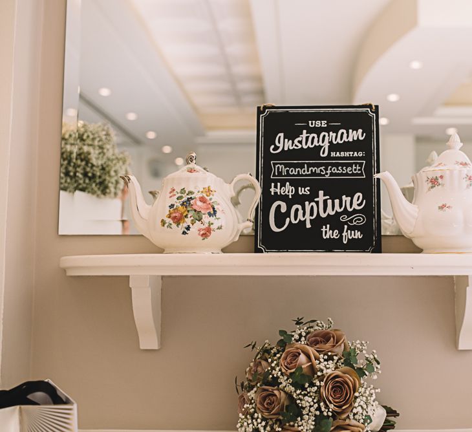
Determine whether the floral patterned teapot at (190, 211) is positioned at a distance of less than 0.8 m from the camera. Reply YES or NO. NO.
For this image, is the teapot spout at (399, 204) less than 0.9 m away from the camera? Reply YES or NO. NO.
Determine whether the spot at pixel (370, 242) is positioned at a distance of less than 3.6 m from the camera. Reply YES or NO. YES.
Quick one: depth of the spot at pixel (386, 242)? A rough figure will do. About 1.6 m.
